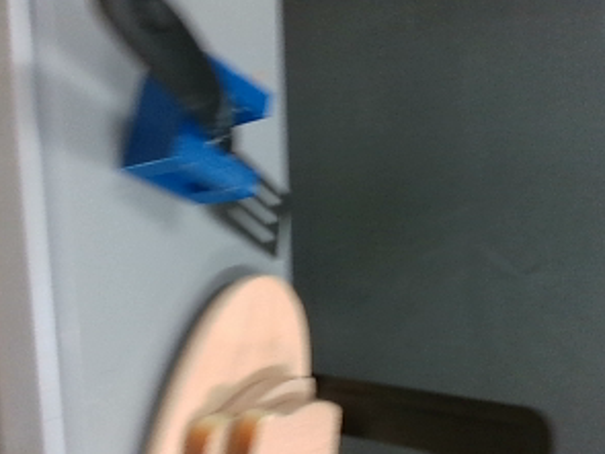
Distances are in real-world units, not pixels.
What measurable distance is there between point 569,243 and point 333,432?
231 millimetres

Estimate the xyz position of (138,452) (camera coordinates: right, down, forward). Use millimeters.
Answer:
(-70, 96, 272)

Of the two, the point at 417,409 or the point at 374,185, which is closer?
the point at 417,409

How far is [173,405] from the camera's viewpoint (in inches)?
10.66

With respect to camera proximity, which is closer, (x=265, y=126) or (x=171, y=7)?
(x=171, y=7)

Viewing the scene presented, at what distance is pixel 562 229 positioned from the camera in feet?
1.490

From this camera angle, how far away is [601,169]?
44.3 centimetres

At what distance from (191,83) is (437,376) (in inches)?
14.71

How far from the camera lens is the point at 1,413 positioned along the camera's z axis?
0.239 metres

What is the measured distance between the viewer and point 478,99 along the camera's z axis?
0.482 m

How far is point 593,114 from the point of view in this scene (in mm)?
445

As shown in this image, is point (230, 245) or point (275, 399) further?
point (230, 245)

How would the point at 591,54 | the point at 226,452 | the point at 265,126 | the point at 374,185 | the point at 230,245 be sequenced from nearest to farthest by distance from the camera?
the point at 226,452 → the point at 230,245 → the point at 265,126 → the point at 591,54 → the point at 374,185

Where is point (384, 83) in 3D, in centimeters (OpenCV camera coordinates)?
(6.8, -12.0, 52.0)

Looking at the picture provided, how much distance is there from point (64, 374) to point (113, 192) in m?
0.073

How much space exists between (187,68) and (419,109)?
1.082 ft

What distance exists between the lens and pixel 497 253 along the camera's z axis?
475 mm

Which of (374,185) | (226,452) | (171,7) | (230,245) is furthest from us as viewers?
(374,185)

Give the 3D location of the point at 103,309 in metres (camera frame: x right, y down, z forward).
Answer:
(-0.080, 0.033, 0.256)

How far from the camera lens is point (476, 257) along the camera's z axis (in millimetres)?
483

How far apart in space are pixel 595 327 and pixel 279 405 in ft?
0.864

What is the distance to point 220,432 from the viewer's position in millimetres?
267
